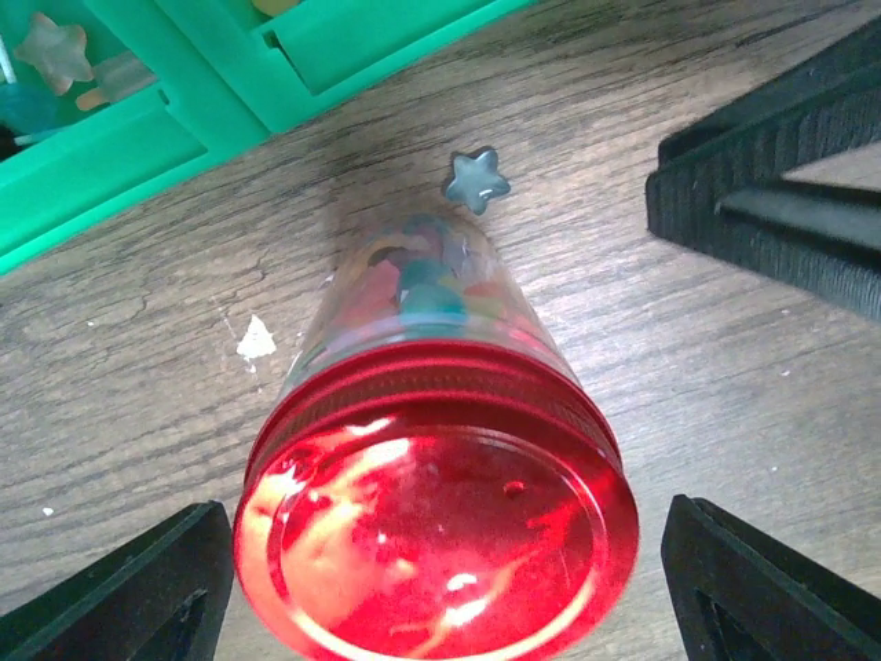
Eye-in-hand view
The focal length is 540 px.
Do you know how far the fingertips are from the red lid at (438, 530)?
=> Roughly 1.7 centimeters.
